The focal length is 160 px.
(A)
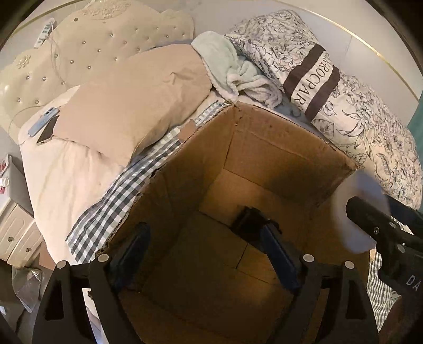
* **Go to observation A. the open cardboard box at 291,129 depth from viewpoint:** 19.4 cm.
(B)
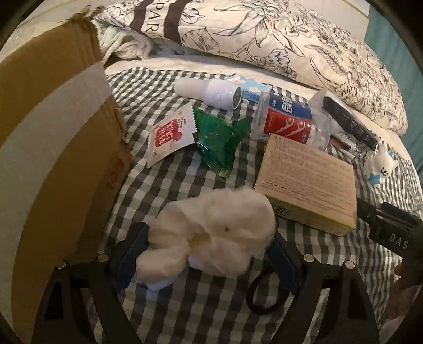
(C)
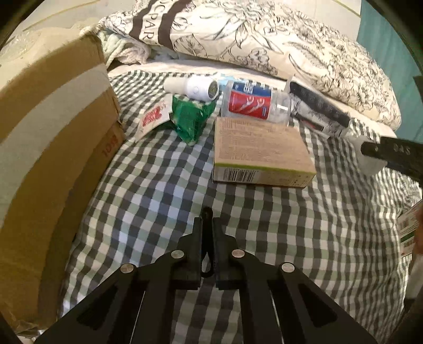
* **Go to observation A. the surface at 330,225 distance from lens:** 19.1 cm.
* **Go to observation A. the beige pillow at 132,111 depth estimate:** 25.1 cm.
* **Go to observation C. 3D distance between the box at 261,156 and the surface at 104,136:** 16.5 cm.
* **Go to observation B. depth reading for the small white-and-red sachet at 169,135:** 15.7 cm.
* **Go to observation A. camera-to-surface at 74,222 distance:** 21.3 cm.
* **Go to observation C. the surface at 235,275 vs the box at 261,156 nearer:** The surface at 235,275.
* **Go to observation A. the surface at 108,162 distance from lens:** 28.8 cm.
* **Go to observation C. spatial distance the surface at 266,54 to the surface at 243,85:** 20.3 cm.
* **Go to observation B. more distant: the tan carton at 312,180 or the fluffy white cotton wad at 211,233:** The tan carton.
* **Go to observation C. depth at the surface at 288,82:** 19.2 cm.
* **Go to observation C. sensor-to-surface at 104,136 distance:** 15.0 cm.
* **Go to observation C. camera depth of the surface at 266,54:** 26.6 cm.
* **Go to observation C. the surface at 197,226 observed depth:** 11.0 cm.
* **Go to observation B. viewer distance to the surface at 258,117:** 15.6 cm.
